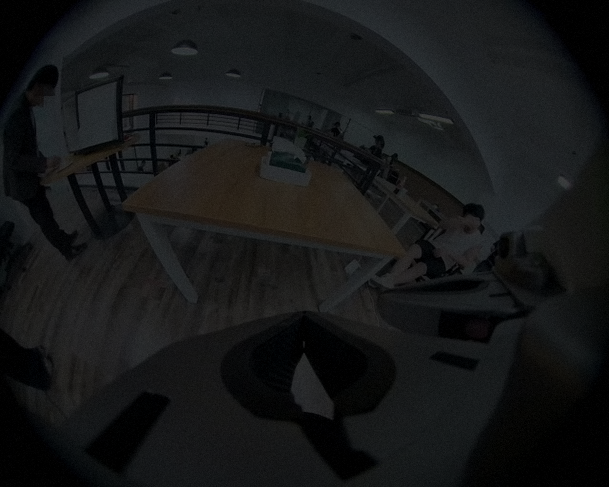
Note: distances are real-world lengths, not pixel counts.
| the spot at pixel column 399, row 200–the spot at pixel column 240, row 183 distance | 171 centimeters |
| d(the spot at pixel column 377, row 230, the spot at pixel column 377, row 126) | 633 centimeters |
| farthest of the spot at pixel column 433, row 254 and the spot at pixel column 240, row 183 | the spot at pixel column 433, row 254 |
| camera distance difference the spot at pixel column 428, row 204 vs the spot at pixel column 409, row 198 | 188 centimeters |
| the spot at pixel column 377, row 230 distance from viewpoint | 57 centimeters |
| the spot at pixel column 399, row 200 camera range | 149 centimeters |
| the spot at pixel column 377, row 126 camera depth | 432 centimeters |
